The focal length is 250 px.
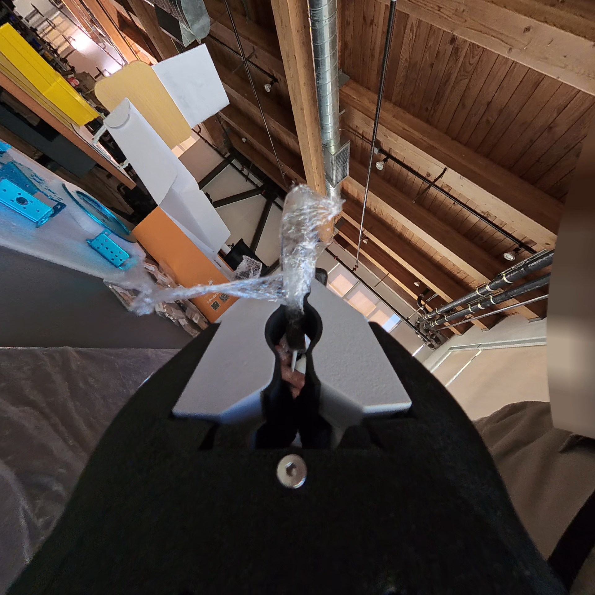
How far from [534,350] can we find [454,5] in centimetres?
344.8

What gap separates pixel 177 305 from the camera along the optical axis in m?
0.43

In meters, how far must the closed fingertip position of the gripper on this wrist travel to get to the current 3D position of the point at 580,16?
2.63

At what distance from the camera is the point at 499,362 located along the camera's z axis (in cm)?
340.7

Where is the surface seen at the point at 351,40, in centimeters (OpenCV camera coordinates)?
(60.9, -291.3, 282.9)

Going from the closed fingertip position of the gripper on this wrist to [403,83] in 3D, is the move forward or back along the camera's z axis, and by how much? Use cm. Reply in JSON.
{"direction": "forward", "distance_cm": 256.6}

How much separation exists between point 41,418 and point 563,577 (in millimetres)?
359

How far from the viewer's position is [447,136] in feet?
9.02

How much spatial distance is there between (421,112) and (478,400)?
3.49m

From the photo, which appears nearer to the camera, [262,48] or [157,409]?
[157,409]

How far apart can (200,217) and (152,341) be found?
2.390 feet

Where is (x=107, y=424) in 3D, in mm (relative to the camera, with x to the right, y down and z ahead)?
(-128, 85, 168)

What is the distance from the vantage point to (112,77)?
35.80 inches

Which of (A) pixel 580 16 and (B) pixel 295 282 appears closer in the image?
(B) pixel 295 282

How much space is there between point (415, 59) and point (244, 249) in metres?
2.52

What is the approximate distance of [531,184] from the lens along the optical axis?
2.48m

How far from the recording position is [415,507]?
0.148 ft

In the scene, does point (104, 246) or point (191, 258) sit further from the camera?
point (191, 258)

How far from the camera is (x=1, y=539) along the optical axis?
9.7 cm

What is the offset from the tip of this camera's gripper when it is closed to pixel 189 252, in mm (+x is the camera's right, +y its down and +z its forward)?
(-228, -82, 377)

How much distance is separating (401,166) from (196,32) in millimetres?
3327

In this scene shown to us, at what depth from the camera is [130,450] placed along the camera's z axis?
0.185ft

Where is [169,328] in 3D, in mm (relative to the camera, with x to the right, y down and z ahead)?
(-179, 43, 348)

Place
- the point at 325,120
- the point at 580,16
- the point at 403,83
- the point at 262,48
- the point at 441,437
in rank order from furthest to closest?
the point at 262,48, the point at 325,120, the point at 403,83, the point at 580,16, the point at 441,437

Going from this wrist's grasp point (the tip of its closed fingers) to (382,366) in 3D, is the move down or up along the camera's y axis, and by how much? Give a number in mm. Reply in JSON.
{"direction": "down", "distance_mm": 36}

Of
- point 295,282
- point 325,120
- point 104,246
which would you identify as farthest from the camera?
point 325,120

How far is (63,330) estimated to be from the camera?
19.7cm
